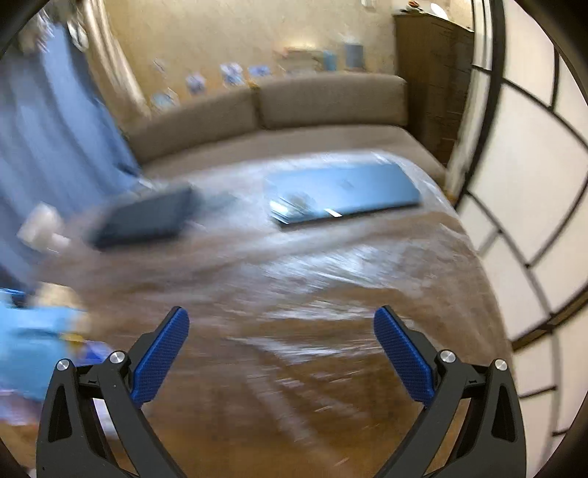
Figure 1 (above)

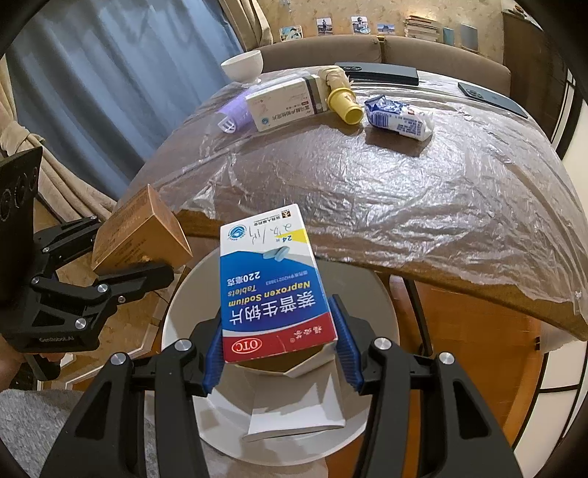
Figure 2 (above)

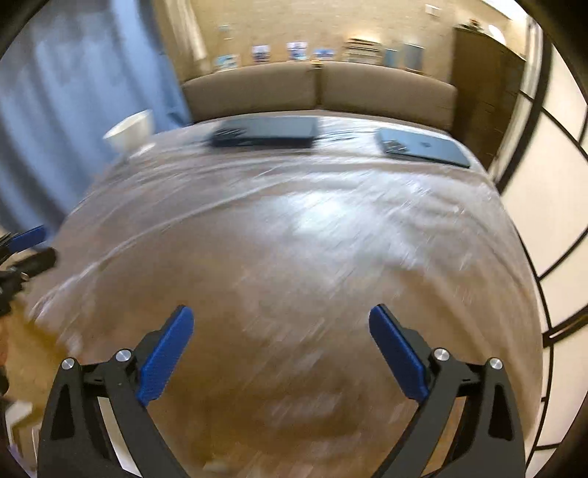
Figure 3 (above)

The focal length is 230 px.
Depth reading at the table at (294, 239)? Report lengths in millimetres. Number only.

165

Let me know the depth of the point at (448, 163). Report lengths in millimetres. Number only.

210

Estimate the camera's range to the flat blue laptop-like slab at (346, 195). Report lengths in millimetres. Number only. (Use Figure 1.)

183

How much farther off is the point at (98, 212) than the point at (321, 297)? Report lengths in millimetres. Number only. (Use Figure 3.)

92

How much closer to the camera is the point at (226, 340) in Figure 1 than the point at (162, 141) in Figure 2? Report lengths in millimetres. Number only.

725

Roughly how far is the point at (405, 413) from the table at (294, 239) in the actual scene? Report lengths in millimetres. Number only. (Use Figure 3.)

138

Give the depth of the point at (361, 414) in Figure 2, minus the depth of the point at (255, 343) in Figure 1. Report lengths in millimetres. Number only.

44

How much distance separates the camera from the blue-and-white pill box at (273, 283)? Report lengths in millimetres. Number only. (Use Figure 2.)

96

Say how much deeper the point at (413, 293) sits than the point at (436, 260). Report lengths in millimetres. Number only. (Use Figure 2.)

570

